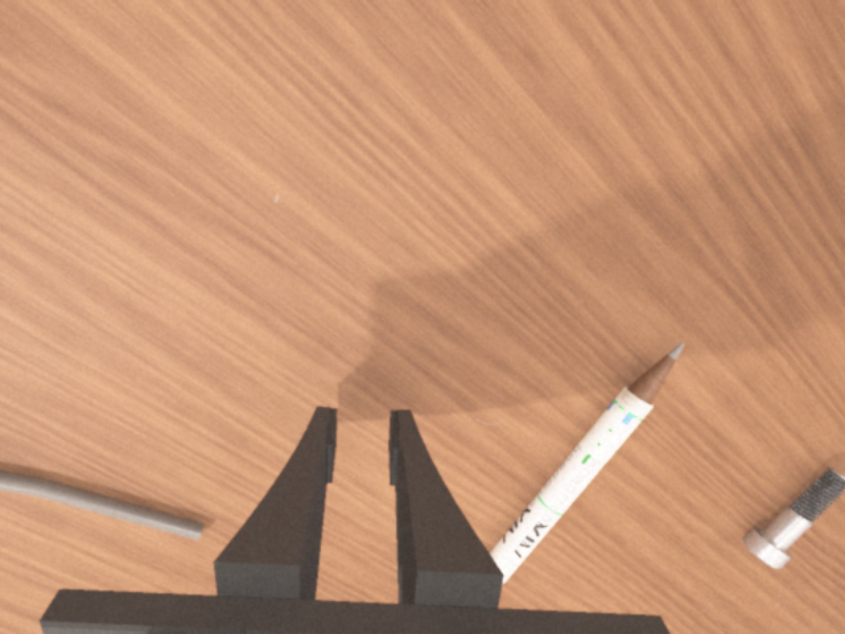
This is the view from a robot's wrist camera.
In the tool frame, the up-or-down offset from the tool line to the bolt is 4.8 centimetres down.
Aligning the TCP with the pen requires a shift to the right.
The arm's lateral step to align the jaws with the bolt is 14.1 centimetres right.
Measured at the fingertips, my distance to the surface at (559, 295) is 6.1 centimetres.
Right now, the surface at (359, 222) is 5.2 centimetres from the gripper tips.
